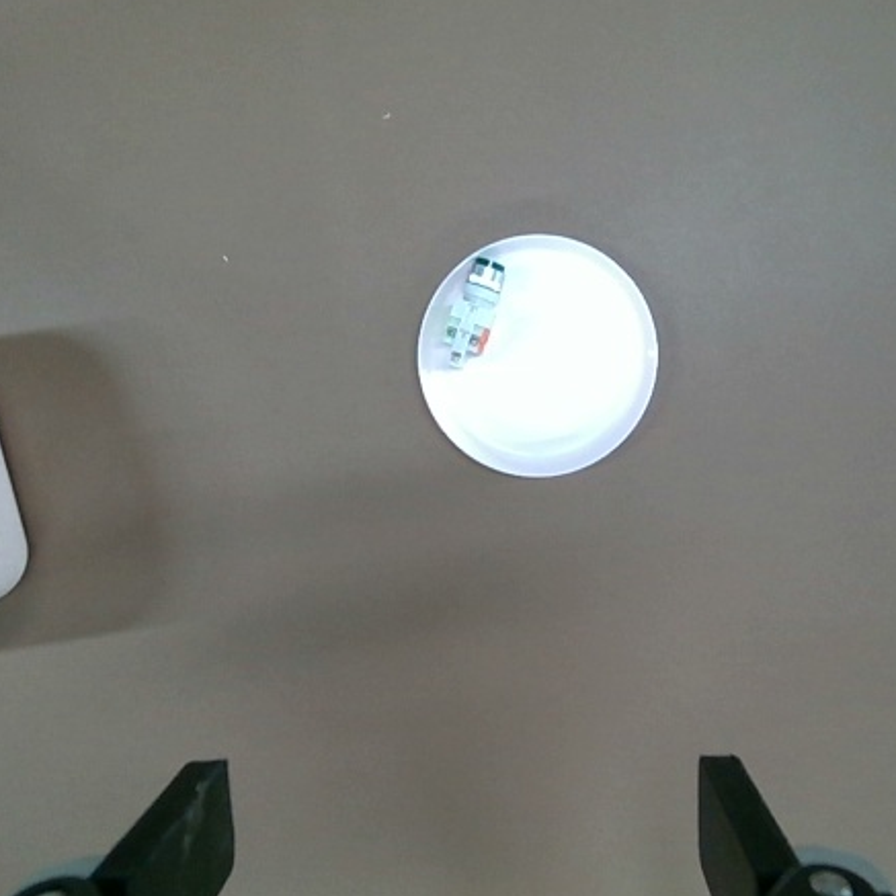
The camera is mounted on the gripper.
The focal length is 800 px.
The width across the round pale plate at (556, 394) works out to 184 mm.
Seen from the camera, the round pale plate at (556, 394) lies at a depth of 626 mm.
